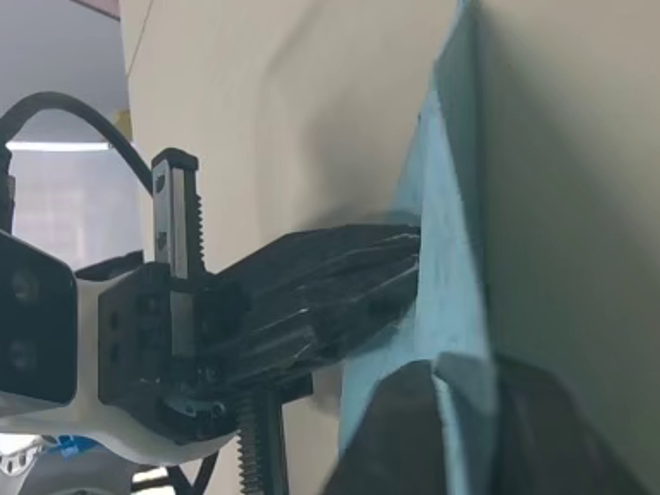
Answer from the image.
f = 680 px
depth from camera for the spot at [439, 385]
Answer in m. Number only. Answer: 0.076
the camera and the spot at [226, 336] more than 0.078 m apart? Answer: Yes.
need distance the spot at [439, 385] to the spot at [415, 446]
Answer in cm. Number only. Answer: 1.2
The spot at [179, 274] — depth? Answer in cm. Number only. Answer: 20.5
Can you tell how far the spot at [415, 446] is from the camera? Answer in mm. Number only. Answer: 66
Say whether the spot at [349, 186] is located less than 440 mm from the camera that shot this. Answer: Yes.
